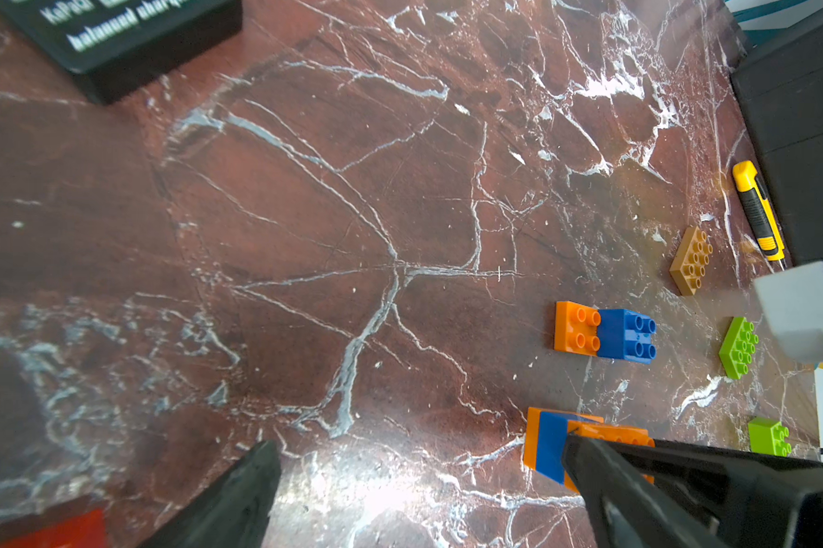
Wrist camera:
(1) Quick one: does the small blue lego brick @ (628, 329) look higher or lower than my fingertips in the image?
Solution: higher
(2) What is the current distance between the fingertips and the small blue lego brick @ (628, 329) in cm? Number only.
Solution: 17.7
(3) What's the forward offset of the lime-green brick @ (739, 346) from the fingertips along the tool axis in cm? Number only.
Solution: 20.2
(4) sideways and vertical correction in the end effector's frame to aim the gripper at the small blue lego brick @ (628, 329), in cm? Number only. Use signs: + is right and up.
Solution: [13.5, -3.5]
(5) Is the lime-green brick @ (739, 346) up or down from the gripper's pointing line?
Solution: down
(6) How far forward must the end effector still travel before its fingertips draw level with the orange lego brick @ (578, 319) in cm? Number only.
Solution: 11.0
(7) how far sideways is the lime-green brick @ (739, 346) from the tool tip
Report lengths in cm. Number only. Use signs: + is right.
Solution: 33.4
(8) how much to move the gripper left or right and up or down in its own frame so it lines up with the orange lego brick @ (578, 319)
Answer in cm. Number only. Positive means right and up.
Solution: [10.1, -2.8]
